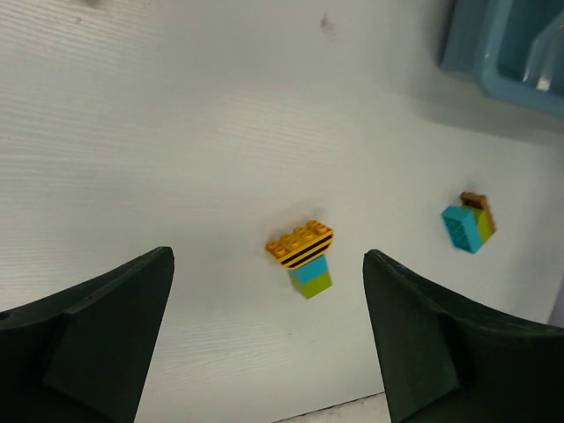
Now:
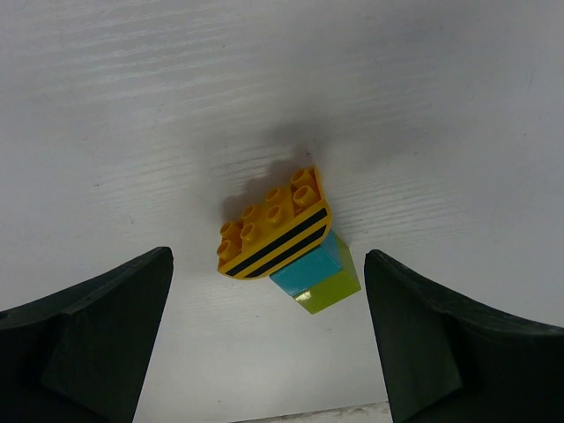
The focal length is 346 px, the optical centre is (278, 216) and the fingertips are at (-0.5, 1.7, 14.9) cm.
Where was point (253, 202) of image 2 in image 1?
[288, 233]
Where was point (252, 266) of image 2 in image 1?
[292, 261]
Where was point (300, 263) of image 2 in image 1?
[312, 263]
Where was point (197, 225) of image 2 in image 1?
[255, 242]
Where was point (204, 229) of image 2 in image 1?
[256, 245]
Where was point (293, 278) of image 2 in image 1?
[306, 272]
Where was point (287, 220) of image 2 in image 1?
[314, 238]
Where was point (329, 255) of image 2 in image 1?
[325, 261]
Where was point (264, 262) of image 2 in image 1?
[298, 259]
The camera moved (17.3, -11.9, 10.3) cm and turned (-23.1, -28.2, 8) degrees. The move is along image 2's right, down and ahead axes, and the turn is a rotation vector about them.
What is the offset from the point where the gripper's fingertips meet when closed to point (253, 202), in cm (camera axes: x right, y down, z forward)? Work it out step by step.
Match in image 1: (288, 233)
Lens distortion: small
With the camera's turn undone = (288, 233) rotated by (23.1, 28.2, -8) degrees = (478, 60)
Disparity in x = 478 - 253 = 225 px
Pixels from centre = 478 - 278 = 200 px
Depth = (focal length · move right - pixels from centre · move ahead) / disparity = (346 · 17.3 - 200 · 10.3) / 225 = (5985.8 - 2060) / 225 = 3925.8 / 225 = 17.4 cm
Right of the camera = (x - centre x) · depth / focal length = (253 - 278) · 17.4 / 346 = -1.3 cm
Down from the camera = (y - centre y) · depth / focal length = (202 - 216) · 17.4 / 346 = -0.7 cm
From the fingertips = (right, down, depth) - fingertips = (-1.3, -0.7, 17.4) - (-0.5, 1.7, 14.9) = (-0.8, -2.4, 2.5) cm
Would closing now pinch that exact spot? no
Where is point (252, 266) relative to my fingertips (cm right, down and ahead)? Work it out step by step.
Match in image 1: (292, 261)
Lens distortion: small
With the camera's turn undone = (292, 261) rotated by (23.1, 28.2, -8) degrees = (485, 95)
Disparity in x = 485 - 252 = 233 px
Pixels from centre = 485 - 278 = 207 px
Depth = (focal length · move right - pixels from centre · move ahead) / disparity = (346 · 17.3 - 207 · 10.3) / 233 = (5985.8 - 2132.1) / 233 = 3853.7 / 233 = 16.5 cm
Right of the camera = (x - centre x) · depth / focal length = (252 - 278) · 16.5 / 346 = -1.2 cm
Down from the camera = (y - centre y) · depth / focal length = (266 - 216) · 16.5 / 346 = 2.4 cm
From the fingertips = (right, down, depth) - fingertips = (-1.2, 2.4, 16.5) - (-0.5, 1.7, 14.9) = (-0.7, 0.7, 1.6) cm
Would closing now pinch that exact spot? maybe
